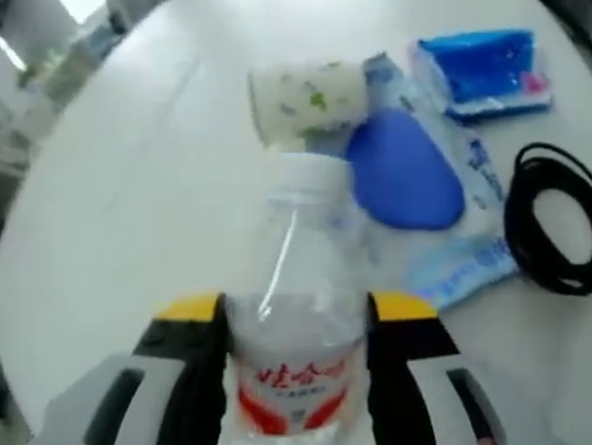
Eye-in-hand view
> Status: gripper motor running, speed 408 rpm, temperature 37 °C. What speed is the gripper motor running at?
The gripper motor is running at 408 rpm.
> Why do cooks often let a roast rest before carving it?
Resting helps the meat keep its juices when it is cut.
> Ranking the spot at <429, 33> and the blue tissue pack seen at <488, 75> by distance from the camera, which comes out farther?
spot at <429, 33>
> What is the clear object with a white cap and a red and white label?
It is a plastic drink bottle.
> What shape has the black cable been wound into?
A round coil
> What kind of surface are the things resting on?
A white tabletop
